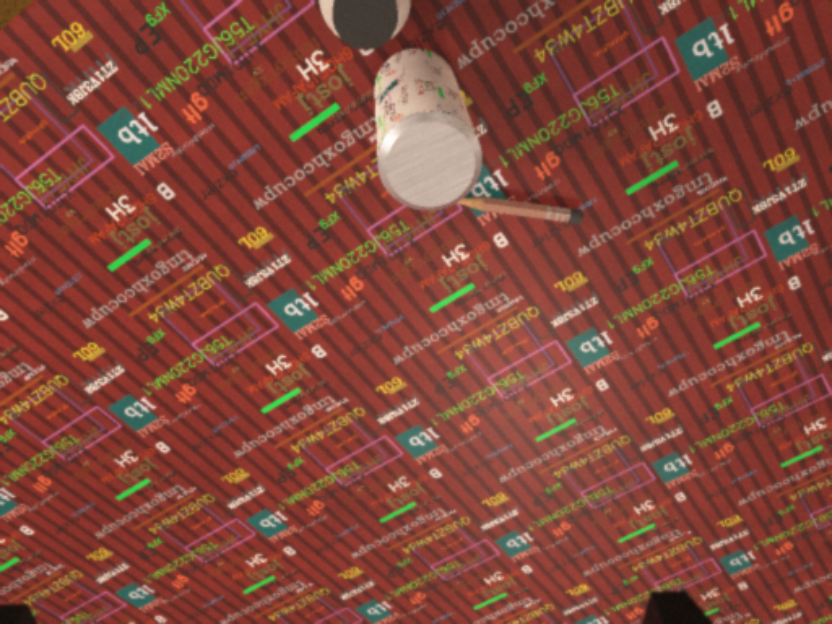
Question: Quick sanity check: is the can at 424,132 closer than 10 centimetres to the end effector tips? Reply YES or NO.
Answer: NO.

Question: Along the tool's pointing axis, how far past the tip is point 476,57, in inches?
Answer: ~16.8 inches.

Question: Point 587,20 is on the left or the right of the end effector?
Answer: Right.

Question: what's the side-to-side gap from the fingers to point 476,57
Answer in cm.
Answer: Right: 5.6 centimetres.

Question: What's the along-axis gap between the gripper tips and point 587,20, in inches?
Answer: ~16.9 inches.

